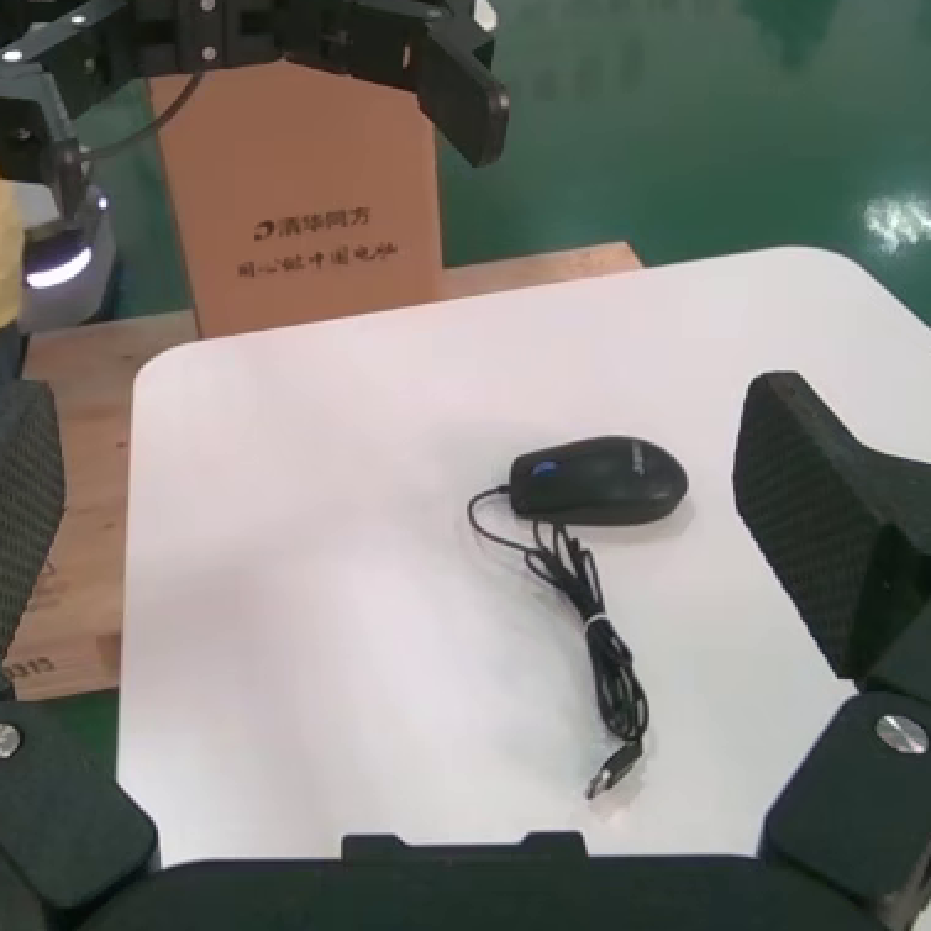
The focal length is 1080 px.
What's the black mouse's width?
(1) 4.4 centimeters
(2) 8.8 centimeters
(3) 2.2 centimeters
(4) 17.4 centimeters
(1) 4.4 centimeters
how big is the black mouse lengthwise
(1) 8.9 centimeters
(2) 3.7 centimeters
(3) 5.8 centimeters
(1) 8.9 centimeters
What is the distance between the camera and the black mouse?
(1) 90.5 centimeters
(2) 149.9 centimeters
(3) 54.6 centimeters
(4) 248.3 centimeters
(3) 54.6 centimeters
